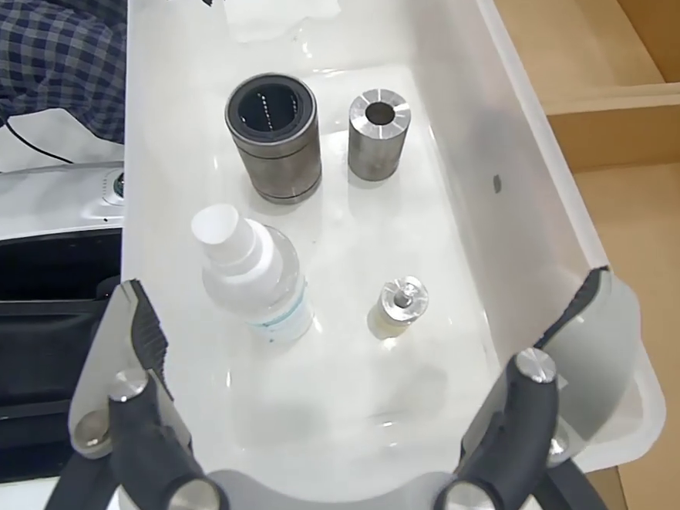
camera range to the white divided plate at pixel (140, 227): Not in view.
bearing (x, y): (273, 149)
